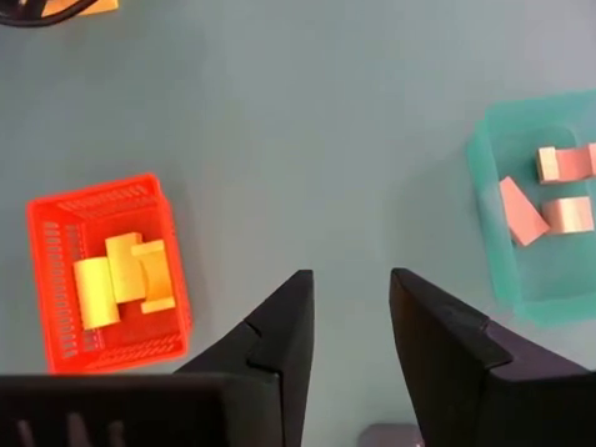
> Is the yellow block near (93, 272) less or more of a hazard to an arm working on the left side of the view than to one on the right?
more
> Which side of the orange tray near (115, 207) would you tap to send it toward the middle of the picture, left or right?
left
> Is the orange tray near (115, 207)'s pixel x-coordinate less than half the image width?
yes
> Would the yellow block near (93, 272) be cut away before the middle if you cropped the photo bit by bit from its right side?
no
